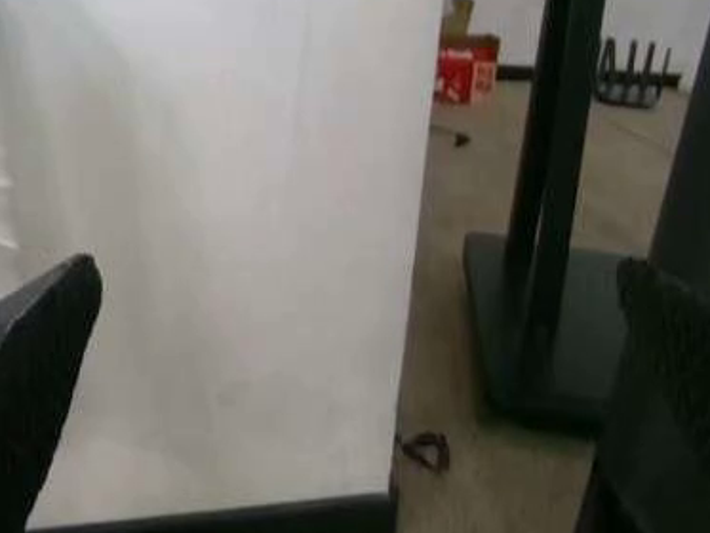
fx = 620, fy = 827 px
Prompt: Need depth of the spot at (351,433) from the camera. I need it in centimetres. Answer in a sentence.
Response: The camera is separated from the spot at (351,433) by 64.0 cm.

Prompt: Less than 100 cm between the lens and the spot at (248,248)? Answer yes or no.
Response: yes

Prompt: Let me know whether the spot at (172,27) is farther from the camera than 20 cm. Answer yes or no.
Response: yes

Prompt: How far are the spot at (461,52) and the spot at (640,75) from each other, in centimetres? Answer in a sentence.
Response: In the real scene, the spot at (461,52) and the spot at (640,75) are separated by 92.5 cm, point to point.

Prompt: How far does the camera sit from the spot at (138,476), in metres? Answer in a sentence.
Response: From the lens, the spot at (138,476) is about 0.583 m away.

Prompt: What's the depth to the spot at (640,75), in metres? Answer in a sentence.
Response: The depth of the spot at (640,75) is 2.797 m.

